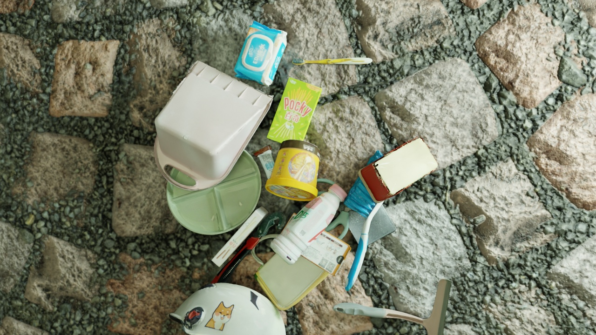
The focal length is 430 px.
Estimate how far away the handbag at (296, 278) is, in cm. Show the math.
Endpoints: (270, 301), (313, 263)
Physical size ≈ 13.6 cm
Apparent size = sqrt((313 - 270)^2 + (301 - 263)^2) = 57 px
Distance = focal length * physical size / apparent size = 430 * 13.6 / 57 = 102.6 cm
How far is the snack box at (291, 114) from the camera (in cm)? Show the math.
Endpoints: (303, 81), (280, 143)
Physical size ≈ 15.7 cm
Apparent size = sqrt((303 - 280)^2 + (143 - 81)^2) = 66 px
Distance = focal length * physical size / apparent size = 430 * 15.7 / 66 = 102.3 cm
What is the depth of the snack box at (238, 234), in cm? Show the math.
Endpoints: (264, 208), (215, 264)
Physical size ≈ 17.6 cm
Apparent size = sqrt((264 - 215)^2 + (264 - 208)^2) = 74 px
Distance = focal length * physical size / apparent size = 430 * 17.6 / 74 = 102.3 cm
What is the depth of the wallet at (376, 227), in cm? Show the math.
Endpoints: (348, 226), (395, 226)
Physical size ≈ 11.0 cm
Apparent size = 395 - 348 = 47 px
Distance = focal length * physical size / apparent size = 430 * 11.0 / 47 = 100.6 cm
